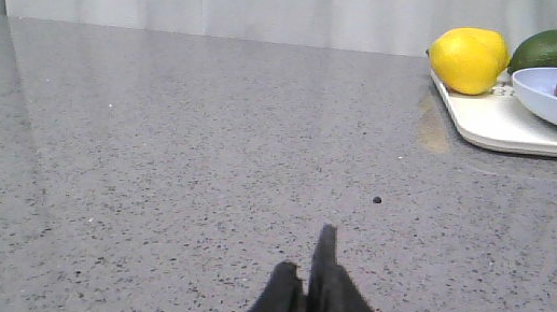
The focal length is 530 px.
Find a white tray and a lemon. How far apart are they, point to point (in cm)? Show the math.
White tray: at (492, 119), depth ≈ 51.1 cm
Lemon: at (469, 57), depth ≈ 54.5 cm
Gap across the image ≈ 6.9 cm
Depth gap = 54.5 − 51.1 = 3.4 cm
Distance = √(gap across the image² + depth gap²) = √(6.9² + 3.4²) = 7.7 cm
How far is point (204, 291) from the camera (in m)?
0.242
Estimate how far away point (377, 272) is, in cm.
26.6
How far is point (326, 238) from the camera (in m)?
0.135
